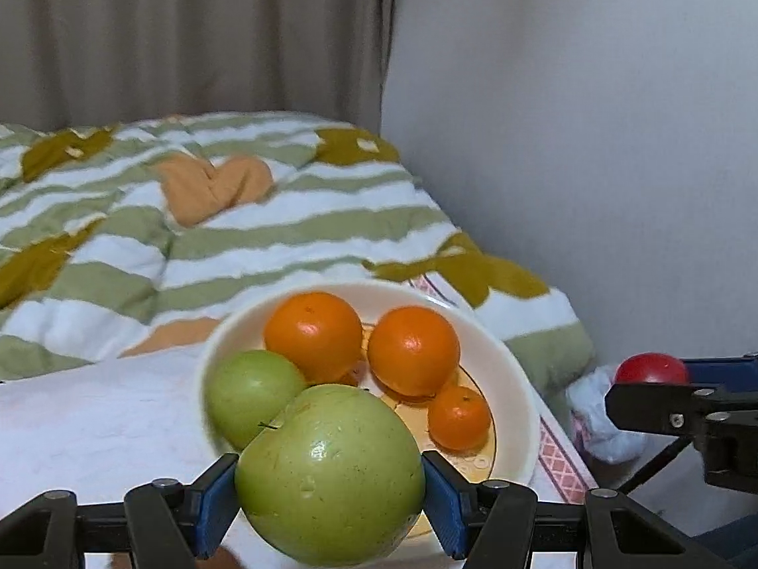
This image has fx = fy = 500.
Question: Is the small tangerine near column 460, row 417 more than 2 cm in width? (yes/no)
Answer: Yes

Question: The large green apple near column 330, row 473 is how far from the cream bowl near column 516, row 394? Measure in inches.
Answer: Approximately 8.2 in

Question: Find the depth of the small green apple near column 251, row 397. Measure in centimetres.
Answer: Approximately 24.4 cm

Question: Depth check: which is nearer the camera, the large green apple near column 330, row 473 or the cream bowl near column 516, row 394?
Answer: The large green apple

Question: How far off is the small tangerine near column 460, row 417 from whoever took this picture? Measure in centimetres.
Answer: Approximately 26.8 cm

